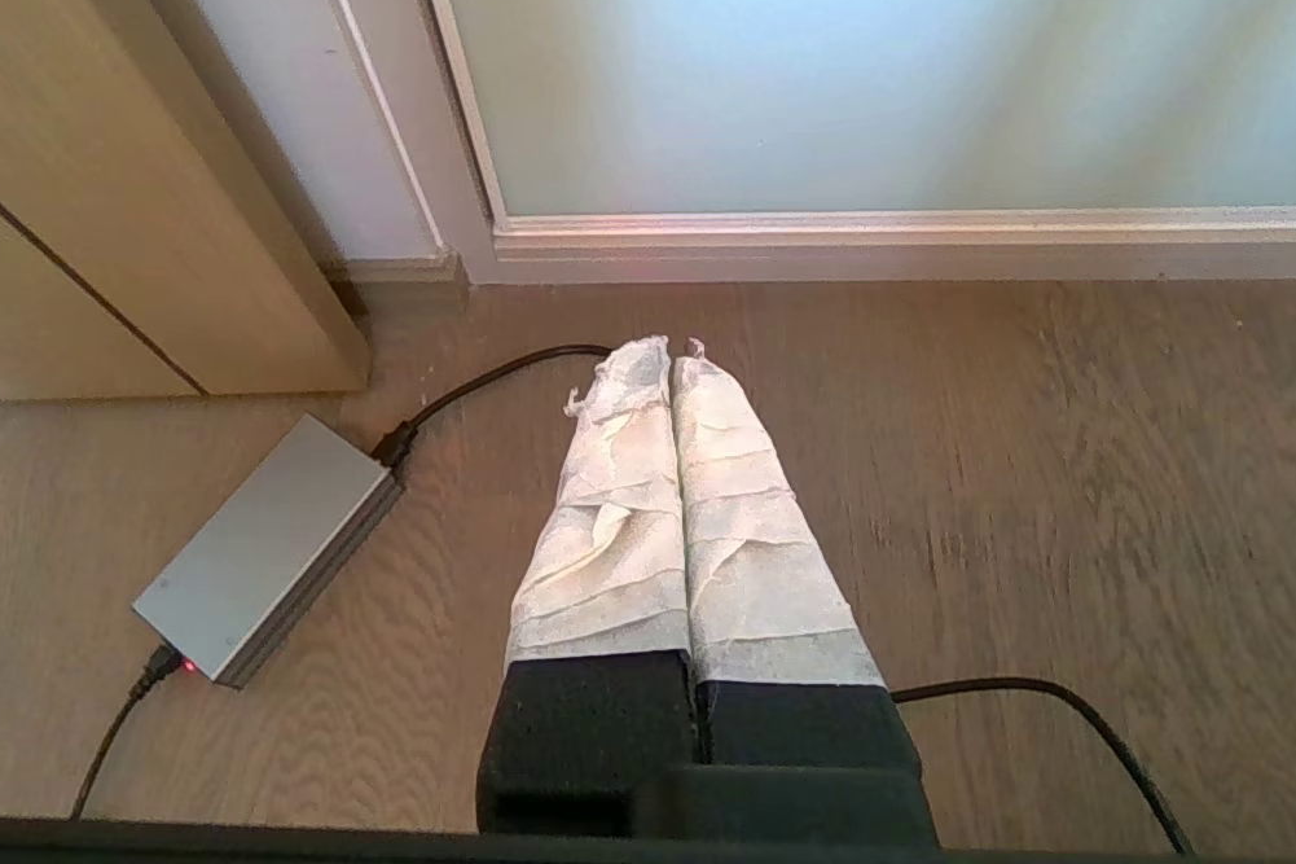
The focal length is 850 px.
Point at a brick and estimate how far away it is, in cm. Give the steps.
Position in the image: (269, 547)
Edge pixels: (180, 653), (360, 450)
Apparent size = √((360 - 180)² + (653 - 450)²) = 271 px
Physical size ≈ 21.3 cm
Distance from the camera = focal length · physical size / apparent size = 850 · 21.3 / 271 = 66.8 cm
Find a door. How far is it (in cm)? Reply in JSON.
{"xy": [890, 62], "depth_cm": 61.3}
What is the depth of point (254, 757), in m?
0.685
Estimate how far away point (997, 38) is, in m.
0.588
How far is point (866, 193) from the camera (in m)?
0.745
